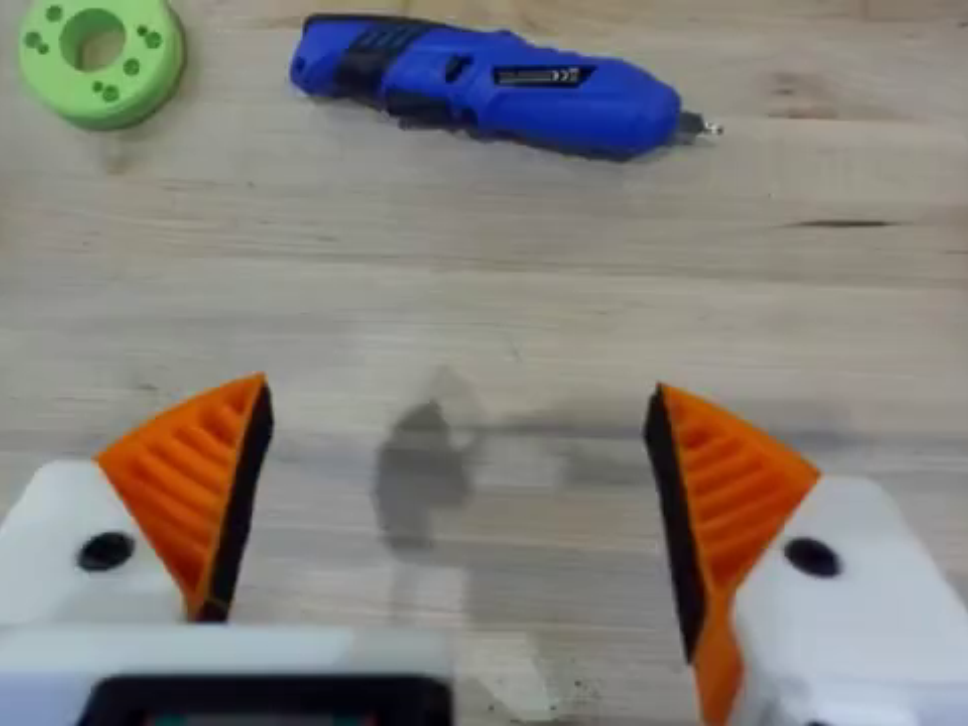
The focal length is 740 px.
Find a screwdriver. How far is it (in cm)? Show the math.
Position in the image: (485, 87)
Edges: (294, 51), (702, 121)
Size in the image = sqrt((702 - 294)**2 + (121 - 51)**2) = 414 px
Real size ~ 22.2 cm
Depth = focal length * real size / size in the image = 740 * 22.2 / 414 = 39.7 cm
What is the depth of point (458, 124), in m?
0.400
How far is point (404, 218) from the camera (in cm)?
41.0
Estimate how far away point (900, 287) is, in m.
0.390
